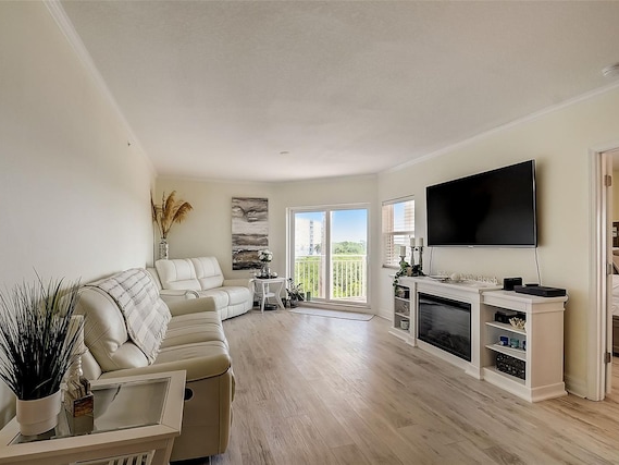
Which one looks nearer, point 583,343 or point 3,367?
point 3,367

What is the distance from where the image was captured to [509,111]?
307 cm

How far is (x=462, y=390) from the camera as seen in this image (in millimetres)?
2926

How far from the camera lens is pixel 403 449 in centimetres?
208

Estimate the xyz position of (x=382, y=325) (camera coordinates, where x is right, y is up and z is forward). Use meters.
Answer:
(1.09, -1.39, 5.15)

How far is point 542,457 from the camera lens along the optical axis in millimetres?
2016

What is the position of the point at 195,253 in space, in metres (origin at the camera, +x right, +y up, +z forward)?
(-2.12, -0.38, 6.28)

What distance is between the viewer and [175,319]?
3.26m

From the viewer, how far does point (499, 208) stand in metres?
3.37

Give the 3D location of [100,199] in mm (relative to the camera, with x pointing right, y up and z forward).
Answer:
(-1607, 252, 2582)

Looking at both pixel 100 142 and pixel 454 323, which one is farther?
pixel 454 323

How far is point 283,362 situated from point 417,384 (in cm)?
132

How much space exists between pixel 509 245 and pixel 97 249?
356 cm

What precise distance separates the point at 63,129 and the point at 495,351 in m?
3.74

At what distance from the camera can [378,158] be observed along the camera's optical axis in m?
4.80

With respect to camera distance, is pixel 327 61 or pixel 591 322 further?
pixel 591 322

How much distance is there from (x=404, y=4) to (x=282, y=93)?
3.89 feet

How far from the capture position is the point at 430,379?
3138 mm

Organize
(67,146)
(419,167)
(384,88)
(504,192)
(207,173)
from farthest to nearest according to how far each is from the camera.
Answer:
(207,173) > (419,167) > (504,192) > (384,88) > (67,146)

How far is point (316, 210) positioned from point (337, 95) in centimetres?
392

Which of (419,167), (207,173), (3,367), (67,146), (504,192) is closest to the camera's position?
(3,367)

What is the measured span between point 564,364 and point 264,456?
2625mm

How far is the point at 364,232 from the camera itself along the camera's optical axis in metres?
6.15
